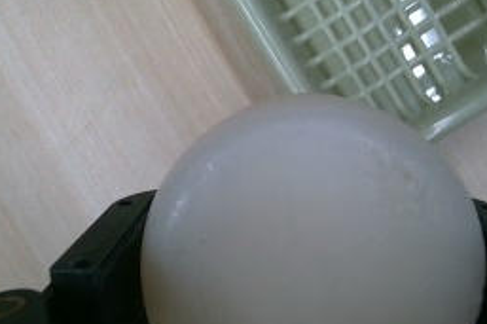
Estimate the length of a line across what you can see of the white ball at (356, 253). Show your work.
True span ≈ 6.4 cm
Edges: (143, 253), (484, 253)
Span in pixels = 484 - 143 = 341 px
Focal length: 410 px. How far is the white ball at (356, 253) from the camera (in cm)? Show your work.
Depth = focal length · true span / span in pixels = 410 · 6.4 / 341 = 7.7 cm
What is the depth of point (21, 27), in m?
0.171
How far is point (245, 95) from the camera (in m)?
0.170
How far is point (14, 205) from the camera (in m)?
0.179
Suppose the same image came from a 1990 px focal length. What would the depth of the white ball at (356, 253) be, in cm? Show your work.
Depth = focal length · true span / span in pixels = 1990 · 6.4 / 341 = 37.3 cm
